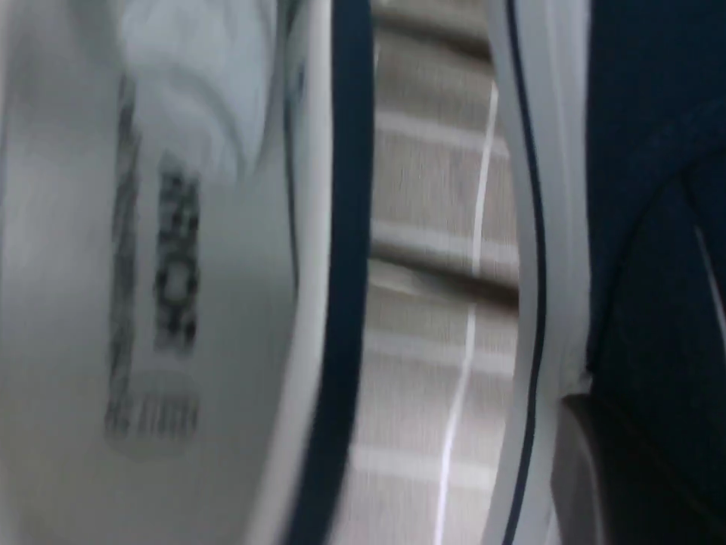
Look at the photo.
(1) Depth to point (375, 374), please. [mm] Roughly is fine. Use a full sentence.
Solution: Measured from the camera, point (375, 374) is 249 millimetres away.
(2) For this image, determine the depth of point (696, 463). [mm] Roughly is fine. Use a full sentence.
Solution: The distance from the camera to point (696, 463) is 90 millimetres.
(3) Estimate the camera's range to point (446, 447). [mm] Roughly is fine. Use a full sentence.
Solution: Looking through the camera, point (446, 447) is about 250 millimetres away.
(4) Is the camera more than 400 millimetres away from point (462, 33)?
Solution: No
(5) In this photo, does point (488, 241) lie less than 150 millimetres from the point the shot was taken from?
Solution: No
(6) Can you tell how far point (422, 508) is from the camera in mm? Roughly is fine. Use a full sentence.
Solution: Relative to the camera, point (422, 508) sits at a depth of 245 millimetres.
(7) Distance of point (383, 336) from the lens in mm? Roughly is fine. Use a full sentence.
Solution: The z-distance from the camera to point (383, 336) is 252 millimetres.
